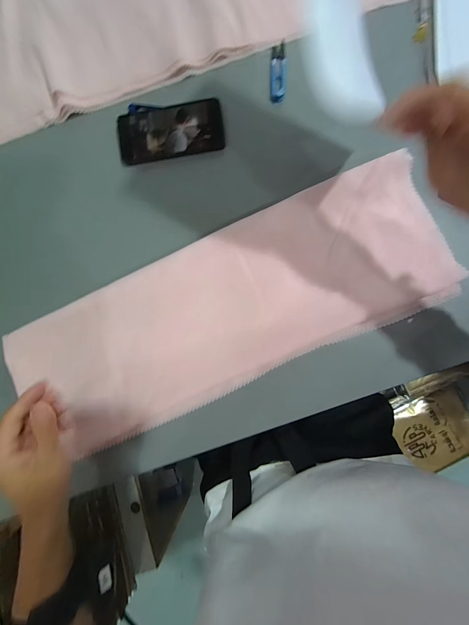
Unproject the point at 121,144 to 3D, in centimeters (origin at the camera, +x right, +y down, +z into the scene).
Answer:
(-18.0, -27.0, 41.3)

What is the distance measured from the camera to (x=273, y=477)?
405mm

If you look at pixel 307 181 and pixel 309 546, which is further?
pixel 307 181

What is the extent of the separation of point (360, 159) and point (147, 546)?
1.019 metres

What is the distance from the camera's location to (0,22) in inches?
17.58

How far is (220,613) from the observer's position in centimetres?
26.2

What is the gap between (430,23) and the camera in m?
0.382

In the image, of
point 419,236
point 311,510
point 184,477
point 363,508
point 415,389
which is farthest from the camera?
point 184,477

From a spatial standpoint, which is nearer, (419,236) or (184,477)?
(419,236)

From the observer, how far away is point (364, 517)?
0.889ft

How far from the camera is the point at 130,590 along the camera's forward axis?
675 mm

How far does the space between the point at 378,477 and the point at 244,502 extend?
8.05 inches

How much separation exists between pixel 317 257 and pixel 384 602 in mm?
343

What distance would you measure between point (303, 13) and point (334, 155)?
213mm

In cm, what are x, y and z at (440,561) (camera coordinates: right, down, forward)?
(16.3, 19.5, 20.7)

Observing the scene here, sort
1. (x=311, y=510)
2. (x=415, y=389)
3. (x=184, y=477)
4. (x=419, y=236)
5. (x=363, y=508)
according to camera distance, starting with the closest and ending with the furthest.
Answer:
(x=363, y=508)
(x=311, y=510)
(x=419, y=236)
(x=415, y=389)
(x=184, y=477)

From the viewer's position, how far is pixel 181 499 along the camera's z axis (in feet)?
3.218

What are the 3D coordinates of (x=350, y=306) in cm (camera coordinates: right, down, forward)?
(16.2, -0.9, 36.3)

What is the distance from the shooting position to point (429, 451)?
0.900 metres

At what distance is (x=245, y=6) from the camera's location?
39.3 cm

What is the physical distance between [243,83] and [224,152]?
11.0cm

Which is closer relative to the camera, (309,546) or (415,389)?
(309,546)

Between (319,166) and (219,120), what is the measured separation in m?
0.171
